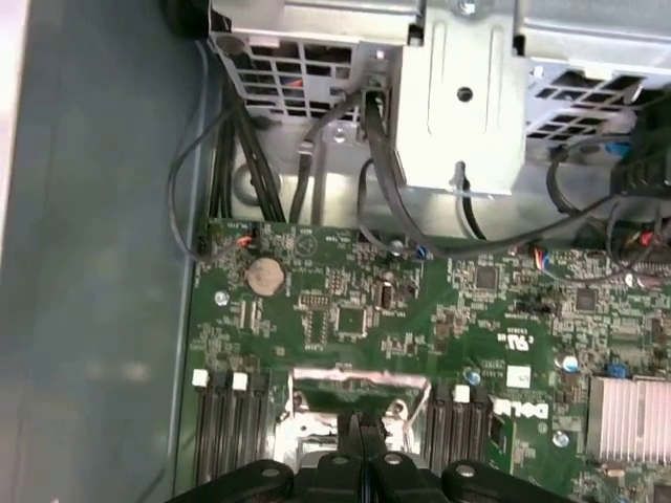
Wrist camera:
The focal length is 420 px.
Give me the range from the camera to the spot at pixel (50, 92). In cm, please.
Approximately 10.7 centimeters
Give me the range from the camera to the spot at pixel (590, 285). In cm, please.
Approximately 23.4 centimeters
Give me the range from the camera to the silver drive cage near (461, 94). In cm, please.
Approximately 15.4 centimeters
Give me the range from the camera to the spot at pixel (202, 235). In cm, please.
Approximately 22.5 centimeters
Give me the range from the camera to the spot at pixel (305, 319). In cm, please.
Approximately 23.0 centimeters
